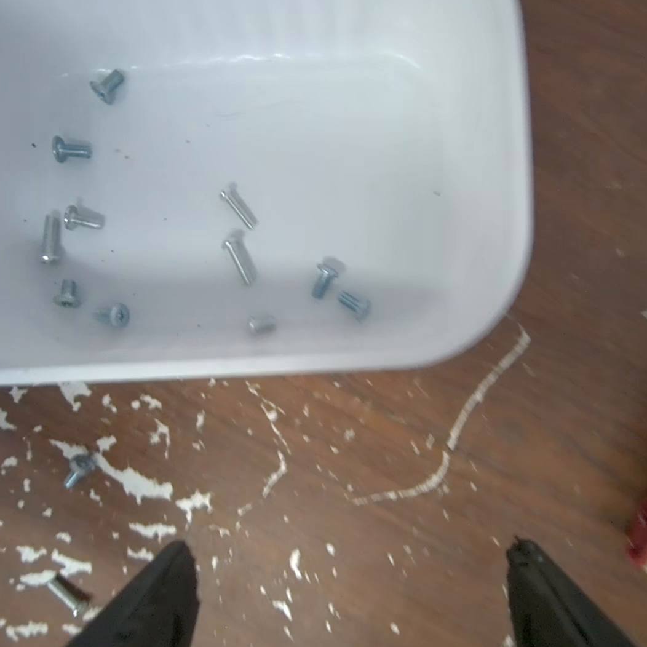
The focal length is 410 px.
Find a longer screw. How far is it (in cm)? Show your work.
Position in the image: (235, 246)
Endpoints: (231, 233), (249, 284)
Apparent span = √((249 - 231)² + (284 - 233)²) = 54 px
True span ≈ 2.6 cm
Depth = focal length × true span / apparent span = 410 × 2.6 / 54 = 19.7 cm
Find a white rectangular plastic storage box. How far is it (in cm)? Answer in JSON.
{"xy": [334, 90], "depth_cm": 21.0}
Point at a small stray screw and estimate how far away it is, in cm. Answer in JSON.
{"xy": [350, 301], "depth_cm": 20.9}
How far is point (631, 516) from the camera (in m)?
0.206
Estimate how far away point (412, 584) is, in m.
0.208
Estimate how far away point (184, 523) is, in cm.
21.2
